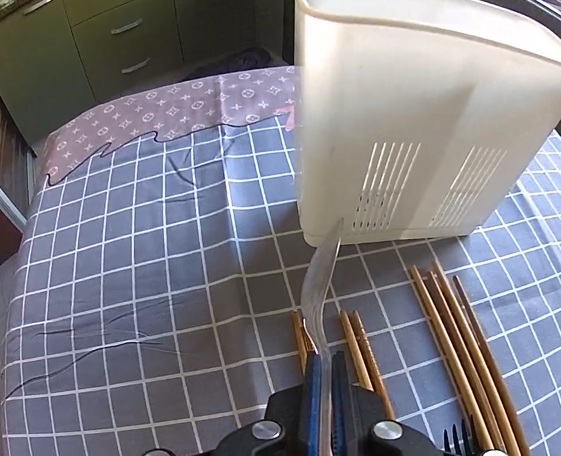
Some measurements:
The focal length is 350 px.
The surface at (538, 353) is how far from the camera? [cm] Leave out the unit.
18.0
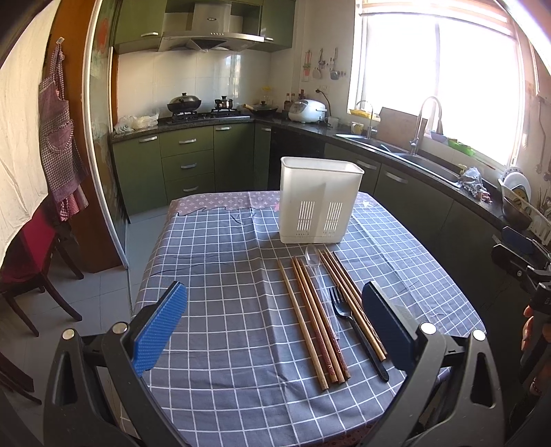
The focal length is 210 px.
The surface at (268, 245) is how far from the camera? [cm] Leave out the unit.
40.9
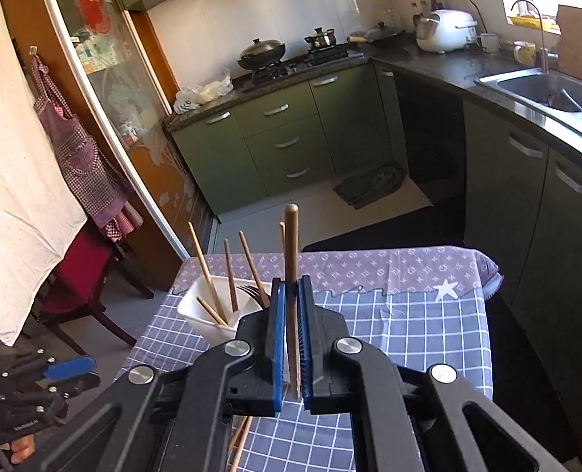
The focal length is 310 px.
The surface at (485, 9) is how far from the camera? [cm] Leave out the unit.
94.2
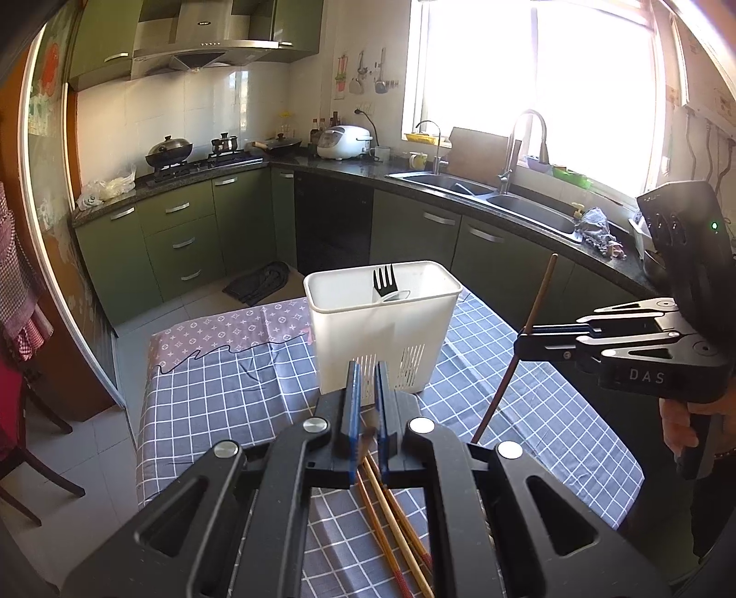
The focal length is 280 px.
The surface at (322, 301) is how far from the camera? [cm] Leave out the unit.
27.8
